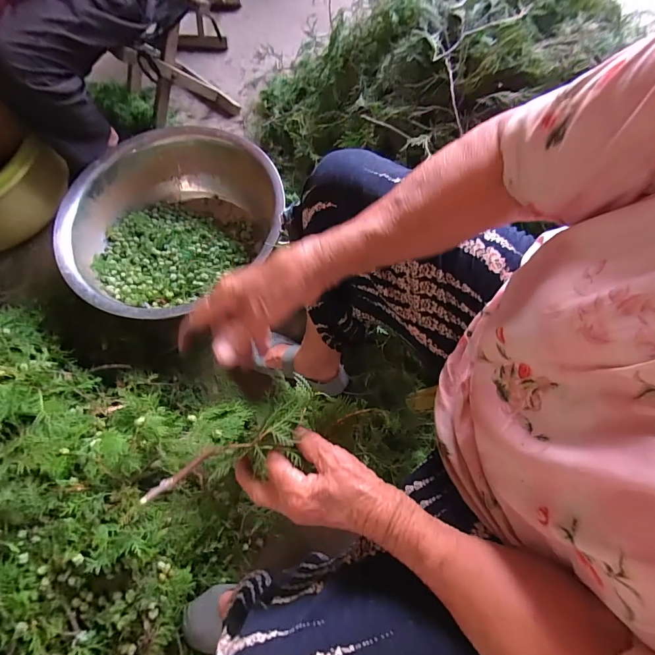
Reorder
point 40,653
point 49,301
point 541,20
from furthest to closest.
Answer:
1. point 49,301
2. point 541,20
3. point 40,653

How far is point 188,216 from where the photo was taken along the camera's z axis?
34.74 inches

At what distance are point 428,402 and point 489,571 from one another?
347mm

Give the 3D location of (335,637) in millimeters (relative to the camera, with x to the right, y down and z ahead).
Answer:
(5, 225, 266)

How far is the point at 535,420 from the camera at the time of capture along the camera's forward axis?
0.259 m

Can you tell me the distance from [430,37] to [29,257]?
96.4 cm

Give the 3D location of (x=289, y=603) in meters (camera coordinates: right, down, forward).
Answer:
(-0.032, 0.231, 0.307)

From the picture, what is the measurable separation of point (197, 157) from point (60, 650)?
2.996ft

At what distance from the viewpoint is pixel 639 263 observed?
0.200 m

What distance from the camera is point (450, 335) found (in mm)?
427

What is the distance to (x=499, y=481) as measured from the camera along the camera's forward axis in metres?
0.288

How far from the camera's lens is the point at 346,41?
2.384 feet

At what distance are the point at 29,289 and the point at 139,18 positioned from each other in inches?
24.28

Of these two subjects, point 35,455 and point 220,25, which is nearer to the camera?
point 35,455

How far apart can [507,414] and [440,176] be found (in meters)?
0.192

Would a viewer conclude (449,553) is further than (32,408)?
No

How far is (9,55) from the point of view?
0.576 metres

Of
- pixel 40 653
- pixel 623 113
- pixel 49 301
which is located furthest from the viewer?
pixel 49 301

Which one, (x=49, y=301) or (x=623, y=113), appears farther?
(x=49, y=301)

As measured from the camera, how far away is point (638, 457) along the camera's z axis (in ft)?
0.594

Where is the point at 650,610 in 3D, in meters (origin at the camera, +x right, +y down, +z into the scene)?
(0.158, 0.138, 0.179)

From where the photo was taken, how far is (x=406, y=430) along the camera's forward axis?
66.7 cm

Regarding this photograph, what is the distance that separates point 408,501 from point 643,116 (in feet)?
0.953
